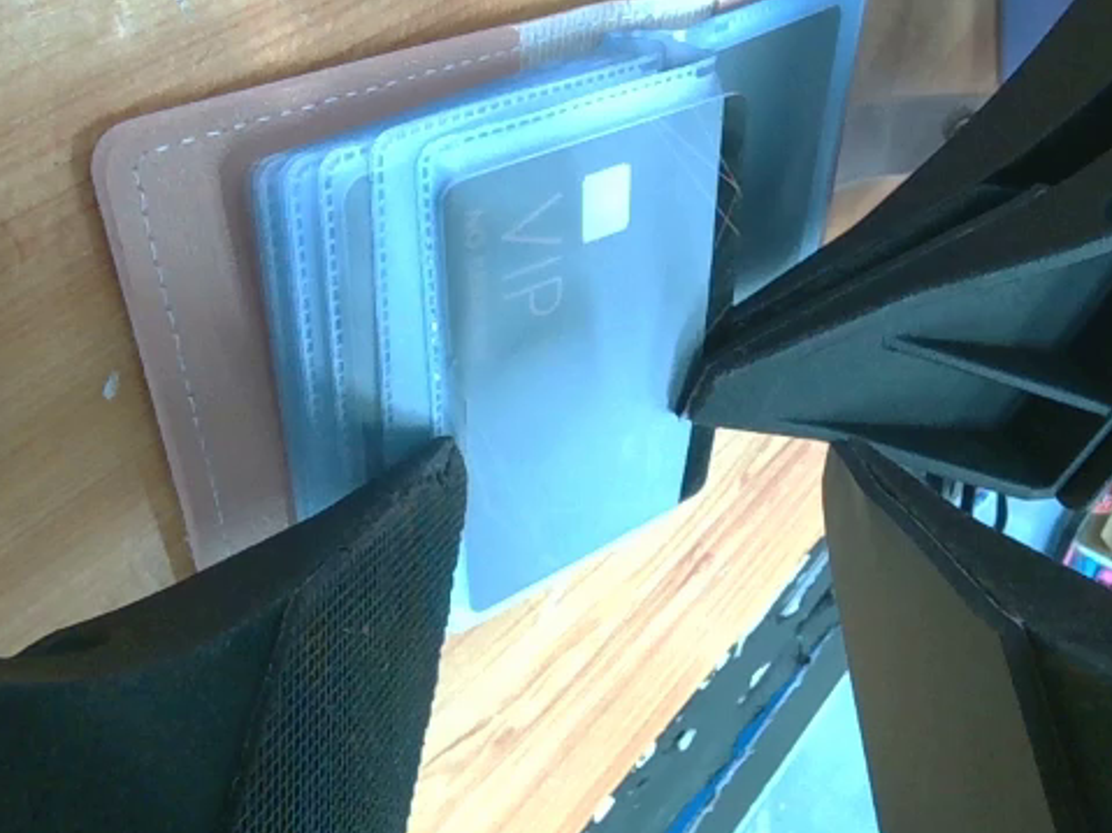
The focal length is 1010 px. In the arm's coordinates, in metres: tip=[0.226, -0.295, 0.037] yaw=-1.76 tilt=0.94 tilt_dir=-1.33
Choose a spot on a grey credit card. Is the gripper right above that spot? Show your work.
Grey credit card: pixel (567, 332)
Going straight down, the gripper lands at: (545, 399)
Offset right in the picture: about 0.004 m
Offset up in the picture: about 0.011 m
Picture right, in the arm's axes = (cos(yaw), sin(yaw)) = (cos(-1.76), sin(-1.76)) = (-0.188, -0.982)
Picture up, in the arm's axes = (-sin(yaw), cos(yaw)) = (0.982, -0.188)
Move = offset right * picture right + offset up * picture up = 0.004 * (-0.188, -0.982) + 0.011 * (0.982, -0.188) = (0.010, -0.006) m
Target = tip + move = (0.226, -0.295) + (0.010, -0.006) = (0.236, -0.301) m
Distance to move = sqrt(0.010^2 + (-0.006)^2) = 0.012 m
Lined up (within 0.02 m)? 0.012 < 0.02, so yes
